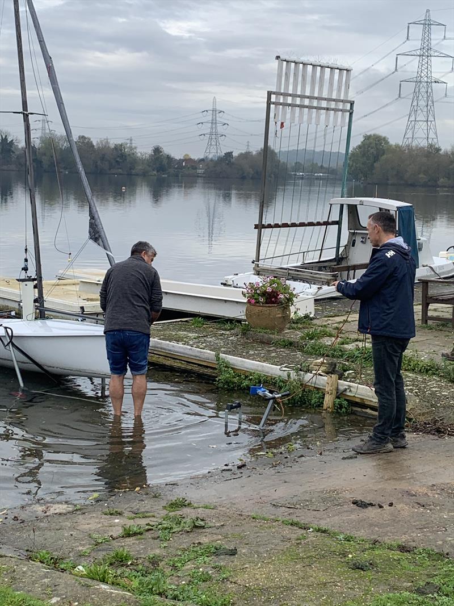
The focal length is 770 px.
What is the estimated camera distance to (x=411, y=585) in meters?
3.96

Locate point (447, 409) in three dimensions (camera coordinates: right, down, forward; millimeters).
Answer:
(2344, 1134, 8148)

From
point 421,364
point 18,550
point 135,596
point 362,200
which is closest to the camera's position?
point 135,596

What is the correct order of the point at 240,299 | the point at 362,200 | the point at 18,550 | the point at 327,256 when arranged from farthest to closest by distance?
the point at 327,256, the point at 362,200, the point at 240,299, the point at 18,550

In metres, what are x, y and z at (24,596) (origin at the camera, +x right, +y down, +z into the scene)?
(-0.98, 1.41, 3.69)

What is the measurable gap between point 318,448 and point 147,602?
4.16 m

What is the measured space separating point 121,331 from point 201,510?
3.17 metres

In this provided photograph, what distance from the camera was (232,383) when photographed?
10133 mm

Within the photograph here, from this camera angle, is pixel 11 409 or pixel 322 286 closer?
pixel 11 409

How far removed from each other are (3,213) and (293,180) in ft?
140

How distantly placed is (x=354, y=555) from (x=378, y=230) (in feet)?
10.9

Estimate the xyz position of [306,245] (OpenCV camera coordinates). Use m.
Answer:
(4.24, -3.07, 41.09)

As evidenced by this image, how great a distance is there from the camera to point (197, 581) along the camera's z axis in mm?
4086

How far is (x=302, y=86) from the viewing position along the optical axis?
16.3 metres

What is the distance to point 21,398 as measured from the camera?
10148 millimetres

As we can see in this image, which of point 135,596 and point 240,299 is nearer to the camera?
point 135,596

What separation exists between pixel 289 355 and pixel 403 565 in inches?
250

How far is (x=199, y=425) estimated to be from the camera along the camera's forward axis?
8742mm

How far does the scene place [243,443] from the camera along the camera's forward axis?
26.3 ft

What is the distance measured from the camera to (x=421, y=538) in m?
4.75

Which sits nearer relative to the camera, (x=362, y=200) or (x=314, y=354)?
(x=314, y=354)

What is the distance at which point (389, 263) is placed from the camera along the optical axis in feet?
21.9

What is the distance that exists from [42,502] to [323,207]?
1369 centimetres
